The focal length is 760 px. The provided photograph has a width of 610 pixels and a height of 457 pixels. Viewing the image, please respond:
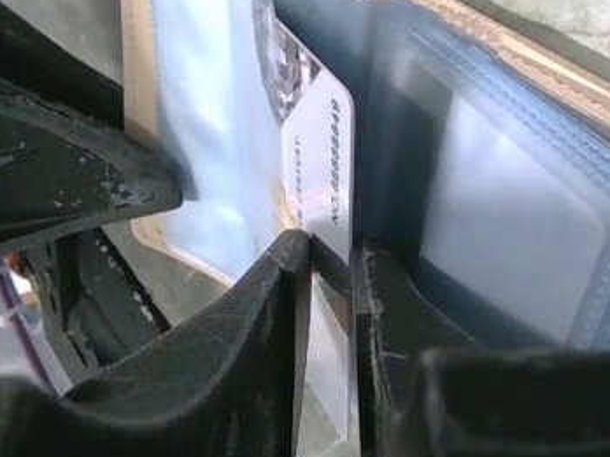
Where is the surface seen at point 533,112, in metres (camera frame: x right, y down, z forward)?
(0.035, -0.018, 0.114)

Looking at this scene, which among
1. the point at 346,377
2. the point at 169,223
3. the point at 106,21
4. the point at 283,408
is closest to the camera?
the point at 283,408

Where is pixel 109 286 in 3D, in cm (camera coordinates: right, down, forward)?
(-8.2, 2.4, 33.3)

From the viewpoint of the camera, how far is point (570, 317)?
0.119 m

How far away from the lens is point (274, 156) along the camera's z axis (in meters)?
0.164

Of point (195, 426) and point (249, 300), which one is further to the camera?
point (249, 300)

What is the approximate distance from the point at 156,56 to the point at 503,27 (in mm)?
96

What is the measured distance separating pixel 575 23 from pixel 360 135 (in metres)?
0.050

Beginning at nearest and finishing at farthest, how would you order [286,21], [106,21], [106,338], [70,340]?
[286,21]
[106,21]
[106,338]
[70,340]

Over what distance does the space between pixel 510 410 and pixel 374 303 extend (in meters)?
0.072

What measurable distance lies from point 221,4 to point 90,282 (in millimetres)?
222

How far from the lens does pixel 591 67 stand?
0.355ft

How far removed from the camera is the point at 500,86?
11.8 cm

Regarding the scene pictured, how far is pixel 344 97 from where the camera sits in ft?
0.429

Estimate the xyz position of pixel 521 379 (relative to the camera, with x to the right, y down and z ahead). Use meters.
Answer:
(0.009, 0.007, 0.033)

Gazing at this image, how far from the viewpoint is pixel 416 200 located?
13.9 centimetres

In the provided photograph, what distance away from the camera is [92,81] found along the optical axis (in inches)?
8.07

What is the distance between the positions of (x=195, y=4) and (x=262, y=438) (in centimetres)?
11.4

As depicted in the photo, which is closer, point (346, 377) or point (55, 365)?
point (346, 377)

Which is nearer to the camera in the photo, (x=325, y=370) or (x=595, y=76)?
(x=595, y=76)

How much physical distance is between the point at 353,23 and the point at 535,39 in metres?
0.037

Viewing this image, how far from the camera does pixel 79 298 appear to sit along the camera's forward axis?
372 millimetres

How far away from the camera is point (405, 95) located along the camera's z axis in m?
0.135
